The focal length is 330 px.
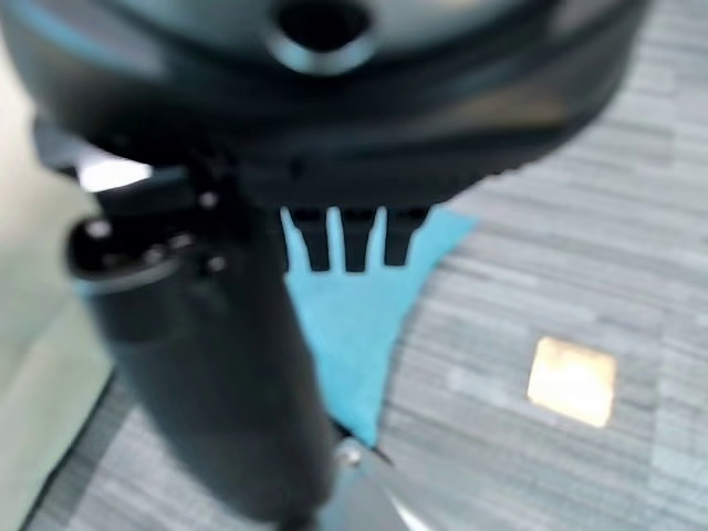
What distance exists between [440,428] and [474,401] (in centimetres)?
7.1

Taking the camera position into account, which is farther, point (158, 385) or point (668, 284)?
point (668, 284)

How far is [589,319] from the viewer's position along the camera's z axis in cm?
57.6

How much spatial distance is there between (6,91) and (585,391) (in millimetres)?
884

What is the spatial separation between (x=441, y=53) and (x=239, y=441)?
3.92 inches

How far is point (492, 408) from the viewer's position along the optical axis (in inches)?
21.39

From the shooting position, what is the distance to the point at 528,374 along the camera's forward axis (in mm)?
555

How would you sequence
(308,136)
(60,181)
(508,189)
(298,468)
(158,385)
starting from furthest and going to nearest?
(508,189) → (60,181) → (298,468) → (158,385) → (308,136)

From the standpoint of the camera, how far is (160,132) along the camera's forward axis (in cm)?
5.4

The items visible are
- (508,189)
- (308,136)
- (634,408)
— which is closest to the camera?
(308,136)

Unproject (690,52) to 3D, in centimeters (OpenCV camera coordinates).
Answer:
(80.6, -53.2, 77.6)

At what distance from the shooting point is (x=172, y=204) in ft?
0.205

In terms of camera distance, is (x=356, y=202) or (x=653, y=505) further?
(x=653, y=505)

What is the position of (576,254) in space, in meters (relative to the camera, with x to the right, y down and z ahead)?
(0.416, -0.039, 0.623)

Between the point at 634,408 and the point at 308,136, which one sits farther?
the point at 634,408

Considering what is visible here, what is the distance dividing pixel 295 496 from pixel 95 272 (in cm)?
10.8

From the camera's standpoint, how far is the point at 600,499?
1.560ft

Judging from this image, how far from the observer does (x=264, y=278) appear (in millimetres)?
77

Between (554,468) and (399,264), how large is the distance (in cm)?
54.7

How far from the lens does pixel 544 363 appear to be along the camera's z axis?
1.826 ft

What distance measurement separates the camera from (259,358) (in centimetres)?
8.1

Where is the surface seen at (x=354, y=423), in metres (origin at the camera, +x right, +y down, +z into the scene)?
(0.002, 0.235, 0.534)

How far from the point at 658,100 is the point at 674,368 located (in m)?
0.602
